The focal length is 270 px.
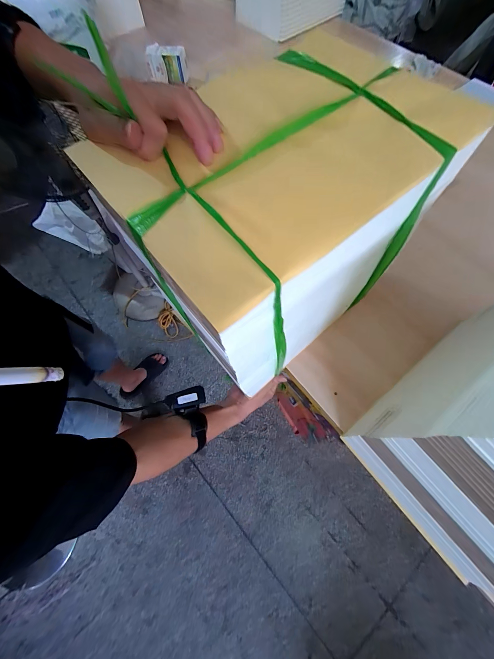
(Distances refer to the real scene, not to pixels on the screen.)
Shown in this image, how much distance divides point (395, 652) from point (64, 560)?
4.361 ft

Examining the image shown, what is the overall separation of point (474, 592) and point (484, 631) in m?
0.111

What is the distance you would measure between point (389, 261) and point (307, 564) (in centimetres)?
125.1

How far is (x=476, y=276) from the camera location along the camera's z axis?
24.57 inches

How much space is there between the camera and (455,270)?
24.64 inches

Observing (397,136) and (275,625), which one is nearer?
(397,136)

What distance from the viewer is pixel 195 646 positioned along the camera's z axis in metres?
0.990

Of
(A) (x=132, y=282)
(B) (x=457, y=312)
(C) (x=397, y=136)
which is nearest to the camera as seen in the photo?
(C) (x=397, y=136)

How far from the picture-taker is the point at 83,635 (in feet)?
3.297

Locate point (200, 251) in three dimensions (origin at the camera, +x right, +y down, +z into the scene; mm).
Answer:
(-38, -64, 221)

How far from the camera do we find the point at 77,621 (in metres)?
1.020

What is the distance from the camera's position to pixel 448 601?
3.361ft

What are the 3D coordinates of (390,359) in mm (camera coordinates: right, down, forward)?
(307, 64, 571)

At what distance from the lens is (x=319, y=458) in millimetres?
1220

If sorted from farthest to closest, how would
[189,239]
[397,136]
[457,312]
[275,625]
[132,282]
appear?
1. [132,282]
2. [275,625]
3. [457,312]
4. [397,136]
5. [189,239]

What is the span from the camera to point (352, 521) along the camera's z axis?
44.57 inches

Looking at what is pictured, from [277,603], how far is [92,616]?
2.342 feet

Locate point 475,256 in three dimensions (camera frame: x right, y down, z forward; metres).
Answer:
(0.552, -0.176, 0.645)

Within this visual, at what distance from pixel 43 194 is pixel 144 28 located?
112.6 cm

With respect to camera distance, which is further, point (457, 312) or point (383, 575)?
point (383, 575)

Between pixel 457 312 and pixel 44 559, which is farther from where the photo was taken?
pixel 44 559

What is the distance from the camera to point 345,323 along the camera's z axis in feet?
1.962

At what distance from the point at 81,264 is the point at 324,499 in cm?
191.0
